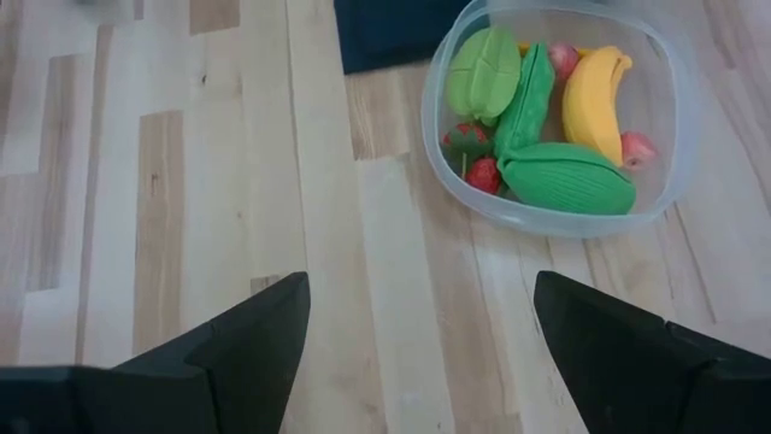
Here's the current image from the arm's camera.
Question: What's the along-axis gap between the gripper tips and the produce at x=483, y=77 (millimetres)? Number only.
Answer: 190

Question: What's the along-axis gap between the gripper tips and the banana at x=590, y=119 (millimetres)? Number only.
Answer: 179

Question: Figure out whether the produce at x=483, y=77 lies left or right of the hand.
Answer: right

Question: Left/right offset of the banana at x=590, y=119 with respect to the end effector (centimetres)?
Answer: right 12.9

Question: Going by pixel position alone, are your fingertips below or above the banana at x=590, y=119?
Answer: below

